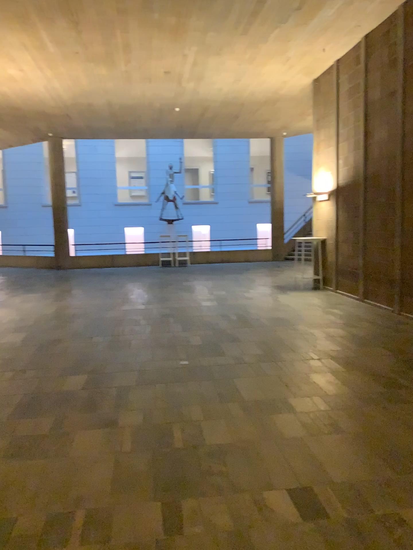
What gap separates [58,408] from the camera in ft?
12.6

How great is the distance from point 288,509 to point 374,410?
1551 millimetres

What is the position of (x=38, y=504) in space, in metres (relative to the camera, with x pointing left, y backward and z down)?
(0.93, -2.55, 1.32)

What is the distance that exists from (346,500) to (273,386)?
1758 millimetres

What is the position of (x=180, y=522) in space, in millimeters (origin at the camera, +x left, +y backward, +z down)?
(130, -2377, 1320)

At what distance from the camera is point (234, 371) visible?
15.4 ft

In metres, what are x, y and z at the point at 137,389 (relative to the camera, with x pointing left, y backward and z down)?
(0.63, -4.26, 1.12)

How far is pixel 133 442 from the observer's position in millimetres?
3225

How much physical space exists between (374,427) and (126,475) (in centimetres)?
184

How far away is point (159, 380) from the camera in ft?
14.7

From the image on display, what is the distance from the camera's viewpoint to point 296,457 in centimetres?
298

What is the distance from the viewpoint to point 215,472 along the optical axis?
2824mm

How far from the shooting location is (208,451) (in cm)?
309

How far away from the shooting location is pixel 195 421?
357 centimetres

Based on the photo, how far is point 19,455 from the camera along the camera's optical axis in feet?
10.1
